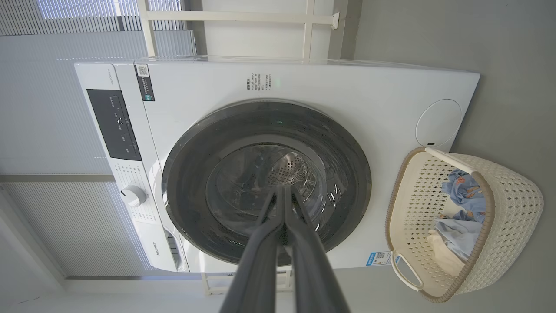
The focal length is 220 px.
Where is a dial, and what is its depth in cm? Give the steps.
Position in the image: (132, 196)
Edge pixels: (126, 186), (139, 205)
Apparent size = sqrt((139 - 126)^2 + (205 - 186)^2) = 23 px
Actual size: about 5.4 cm
Distance = focal length * actual size / apparent size = 220 * 5.4 / 23 = 51.7 cm
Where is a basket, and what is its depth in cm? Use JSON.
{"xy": [508, 196], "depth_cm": 30.5}
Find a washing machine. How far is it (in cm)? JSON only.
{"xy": [347, 91], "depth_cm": 41.6}
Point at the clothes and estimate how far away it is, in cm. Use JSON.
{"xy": [460, 234], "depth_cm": 40.6}
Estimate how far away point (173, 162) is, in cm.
42.1
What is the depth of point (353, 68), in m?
0.398
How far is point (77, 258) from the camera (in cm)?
211.4
